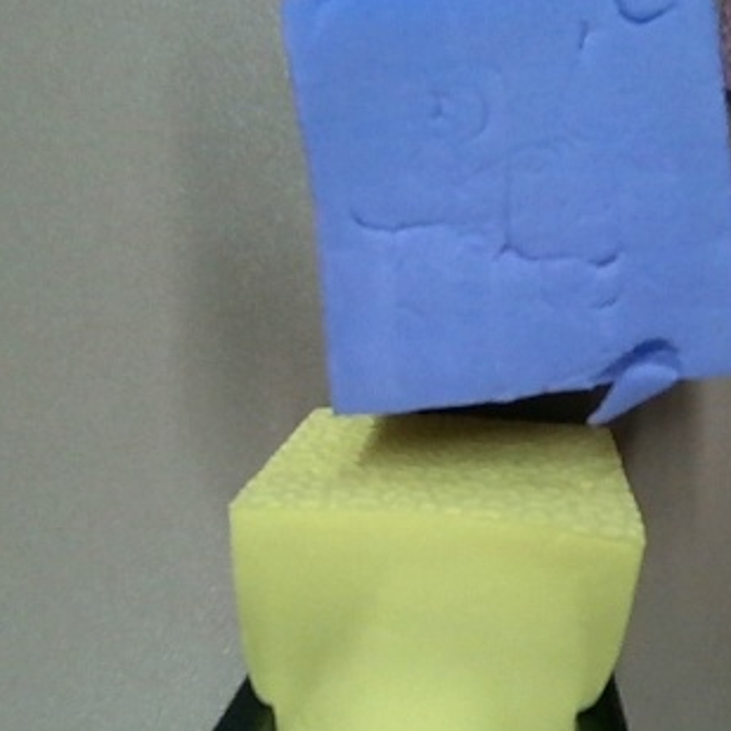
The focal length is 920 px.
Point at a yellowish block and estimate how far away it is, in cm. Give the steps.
Pixel: (438, 566)
Edges: (241, 641), (611, 670)
Apparent size = √((611 - 241)² + (670 - 641)²) = 371 px
Physical size ≈ 5.3 cm
Depth = focal length · physical size / apparent size = 920 · 5.3 / 371 = 13.1 cm
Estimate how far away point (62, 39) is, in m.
0.176
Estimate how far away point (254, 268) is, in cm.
18.4
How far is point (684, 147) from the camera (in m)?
0.128
